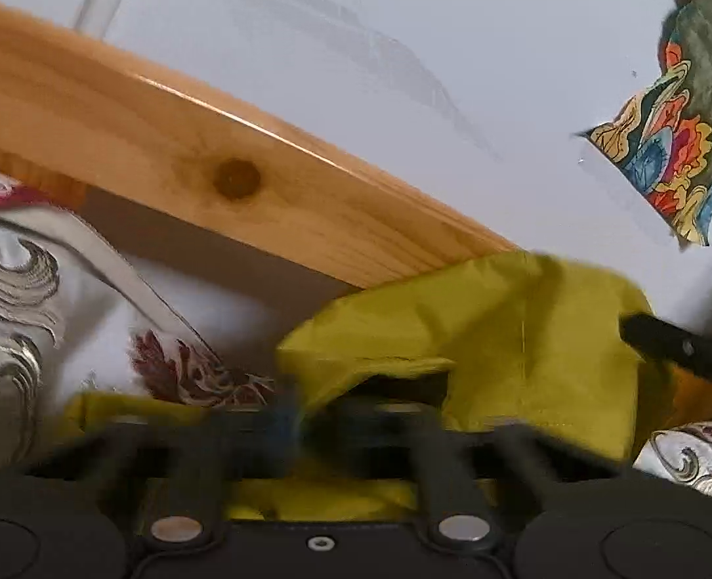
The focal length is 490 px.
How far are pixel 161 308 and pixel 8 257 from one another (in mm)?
86

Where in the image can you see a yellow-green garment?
(513, 336)

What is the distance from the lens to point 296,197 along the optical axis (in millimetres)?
233

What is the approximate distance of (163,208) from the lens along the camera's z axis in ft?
0.697

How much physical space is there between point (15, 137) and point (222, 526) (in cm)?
19.7

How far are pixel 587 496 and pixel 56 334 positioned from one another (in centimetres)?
20.4

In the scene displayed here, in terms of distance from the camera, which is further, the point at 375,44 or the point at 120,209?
the point at 375,44

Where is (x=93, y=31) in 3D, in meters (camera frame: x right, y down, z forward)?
(-0.138, -0.138, 0.213)

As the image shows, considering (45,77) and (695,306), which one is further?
(695,306)

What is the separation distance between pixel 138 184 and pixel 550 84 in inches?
10.26

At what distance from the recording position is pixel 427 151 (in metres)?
0.304

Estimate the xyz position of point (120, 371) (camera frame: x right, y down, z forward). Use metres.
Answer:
(-0.110, 0.039, 0.213)

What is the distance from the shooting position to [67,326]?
7.57 inches

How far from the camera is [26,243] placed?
0.597 feet

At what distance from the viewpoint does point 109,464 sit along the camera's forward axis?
2.94 inches

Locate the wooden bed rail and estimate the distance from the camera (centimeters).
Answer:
(119,132), 19.0 centimeters

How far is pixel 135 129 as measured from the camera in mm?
193

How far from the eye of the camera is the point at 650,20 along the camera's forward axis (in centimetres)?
27.8

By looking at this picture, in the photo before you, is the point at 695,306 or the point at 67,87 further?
the point at 695,306
